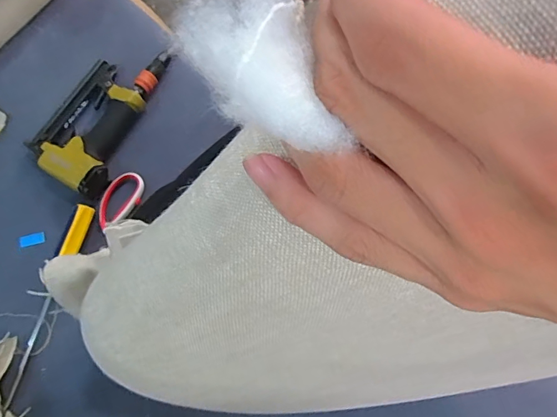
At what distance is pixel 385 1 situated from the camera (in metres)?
0.089

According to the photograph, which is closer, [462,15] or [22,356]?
[462,15]

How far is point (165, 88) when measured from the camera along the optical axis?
67.3cm

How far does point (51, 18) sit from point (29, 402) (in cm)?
59.3

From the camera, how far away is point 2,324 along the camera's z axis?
0.581 m

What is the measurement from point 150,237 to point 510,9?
6.71 inches

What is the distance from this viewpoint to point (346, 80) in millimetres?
100

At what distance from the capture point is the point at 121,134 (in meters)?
0.650

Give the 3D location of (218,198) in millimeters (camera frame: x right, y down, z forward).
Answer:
(-22, -4, 161)

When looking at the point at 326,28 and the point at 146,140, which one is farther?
the point at 146,140

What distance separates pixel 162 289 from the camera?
0.193 m

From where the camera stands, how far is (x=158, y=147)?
653mm

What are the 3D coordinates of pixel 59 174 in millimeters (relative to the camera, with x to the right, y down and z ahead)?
(-311, -48, 609)

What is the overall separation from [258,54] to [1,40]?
806mm

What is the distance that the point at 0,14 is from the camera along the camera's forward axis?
2.286 ft

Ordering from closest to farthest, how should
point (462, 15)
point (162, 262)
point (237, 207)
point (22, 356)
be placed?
point (462, 15)
point (237, 207)
point (162, 262)
point (22, 356)

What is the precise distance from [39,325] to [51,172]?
21.2 centimetres

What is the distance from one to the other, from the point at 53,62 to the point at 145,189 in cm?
25.6

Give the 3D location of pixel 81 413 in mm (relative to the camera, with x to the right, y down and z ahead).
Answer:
(-253, 263, 551)

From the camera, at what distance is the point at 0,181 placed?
25.52 inches

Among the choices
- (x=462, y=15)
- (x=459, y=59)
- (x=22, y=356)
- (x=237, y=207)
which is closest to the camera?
(x=459, y=59)

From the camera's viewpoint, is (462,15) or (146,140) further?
(146,140)

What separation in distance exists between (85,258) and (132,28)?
0.452 meters
